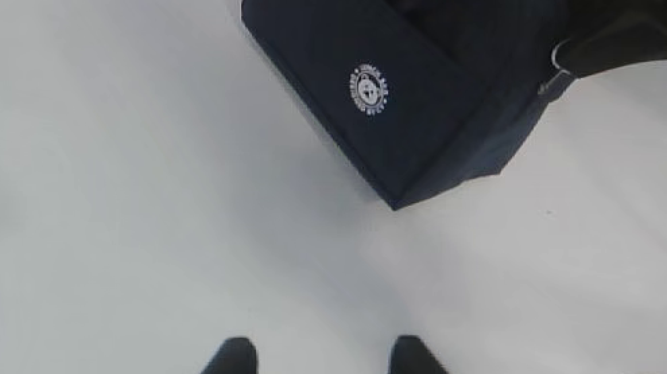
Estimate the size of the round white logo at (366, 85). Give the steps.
Actual span ~ 3.3 cm
Opposite edges: (356, 69), (381, 110)
Span in pixels = sqrt((381 - 356)**2 + (110 - 69)**2) = 48 px
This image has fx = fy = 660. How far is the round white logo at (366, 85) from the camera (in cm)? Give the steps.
Depth = focal length * actual span / span in pixels = 660 * 3.3 / 48 = 45.4 cm
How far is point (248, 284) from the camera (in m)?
0.471
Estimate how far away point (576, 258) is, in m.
0.529
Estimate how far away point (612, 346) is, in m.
0.502
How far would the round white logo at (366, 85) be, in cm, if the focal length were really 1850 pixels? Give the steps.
Depth = focal length * actual span / span in pixels = 1850 * 3.3 / 48 = 127.2 cm
